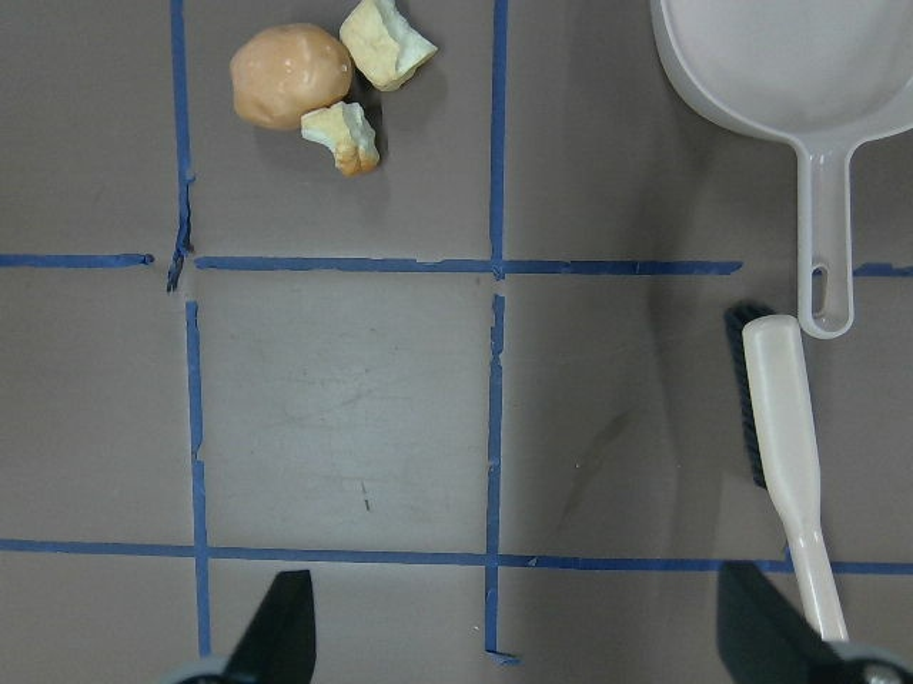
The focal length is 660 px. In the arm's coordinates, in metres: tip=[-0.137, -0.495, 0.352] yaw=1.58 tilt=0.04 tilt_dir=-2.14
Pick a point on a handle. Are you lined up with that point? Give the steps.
Handle: pixel (825, 234)
Where the gripper would land: (494, 375)
Error right in the picture ≈ 0.213 m
Error up in the picture ≈ 0.097 m
Picture right, in the arm's axes = (cos(yaw), sin(yaw)) = (cos(1.58), sin(1.58)) = (-0.009, 1.000)
Picture up, in the arm's axes = (-sin(yaw), cos(yaw)) = (-1.000, -0.009)
Move = error right × picture right + error up × picture up = 0.213 × (-0.009, 1.000) + 0.097 × (-1.000, -0.009) = (-0.099, 0.212) m
Goal = tip + move = (-0.137, -0.495) + (-0.099, 0.212) = (-0.236, -0.283) m
Length of the move = √((-0.099)² + 0.212²) = 0.234 m
Lined up (within 0.02 m)? 0.234 ≥ 0.02, so no
